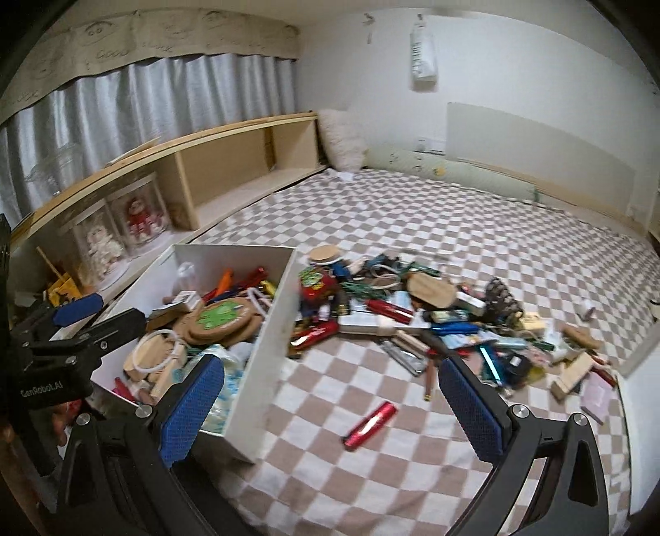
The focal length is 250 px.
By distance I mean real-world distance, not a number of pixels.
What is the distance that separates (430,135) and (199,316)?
130.1 cm

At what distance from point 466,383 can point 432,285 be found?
0.351m

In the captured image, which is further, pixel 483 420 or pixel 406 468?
pixel 406 468

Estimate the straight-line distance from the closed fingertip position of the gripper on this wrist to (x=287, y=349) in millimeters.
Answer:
268

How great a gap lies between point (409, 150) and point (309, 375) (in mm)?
1261

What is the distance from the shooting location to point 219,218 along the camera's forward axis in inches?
29.13

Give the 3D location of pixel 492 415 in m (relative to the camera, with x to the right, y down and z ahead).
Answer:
(0.053, 0.044, 0.064)

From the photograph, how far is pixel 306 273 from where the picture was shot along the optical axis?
483mm

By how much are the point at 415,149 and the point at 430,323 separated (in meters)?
1.127

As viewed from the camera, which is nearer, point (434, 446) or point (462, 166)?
point (434, 446)

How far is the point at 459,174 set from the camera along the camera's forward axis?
1.014 m

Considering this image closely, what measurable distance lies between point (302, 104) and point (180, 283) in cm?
137.4

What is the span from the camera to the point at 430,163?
1.074 m

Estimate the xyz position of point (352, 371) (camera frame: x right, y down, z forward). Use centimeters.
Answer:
(2.9, 12.7, 35.7)

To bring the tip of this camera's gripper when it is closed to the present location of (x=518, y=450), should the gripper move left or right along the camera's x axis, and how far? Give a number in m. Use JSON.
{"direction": "right", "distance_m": 0.053}

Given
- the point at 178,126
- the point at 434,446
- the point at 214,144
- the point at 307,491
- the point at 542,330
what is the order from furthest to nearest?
the point at 214,144
the point at 178,126
the point at 542,330
the point at 434,446
the point at 307,491

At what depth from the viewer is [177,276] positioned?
0.444 metres

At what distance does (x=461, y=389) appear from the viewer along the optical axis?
3.39 inches

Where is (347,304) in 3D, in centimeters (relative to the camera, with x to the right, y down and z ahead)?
(2.5, 3.4, 42.8)

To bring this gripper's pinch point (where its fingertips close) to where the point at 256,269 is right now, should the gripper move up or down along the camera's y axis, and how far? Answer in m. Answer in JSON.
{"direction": "up", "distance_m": 0.063}

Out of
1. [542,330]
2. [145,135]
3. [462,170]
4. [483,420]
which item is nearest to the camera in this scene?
[483,420]

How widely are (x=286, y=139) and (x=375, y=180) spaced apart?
493 mm

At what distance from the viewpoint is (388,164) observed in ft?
3.769

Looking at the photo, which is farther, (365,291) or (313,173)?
(313,173)

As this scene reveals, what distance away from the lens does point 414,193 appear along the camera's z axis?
36.19 inches

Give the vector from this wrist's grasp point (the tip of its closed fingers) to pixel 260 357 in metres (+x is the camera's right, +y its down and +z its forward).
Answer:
(-0.079, 0.044, 0.135)

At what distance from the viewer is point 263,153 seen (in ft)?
3.686
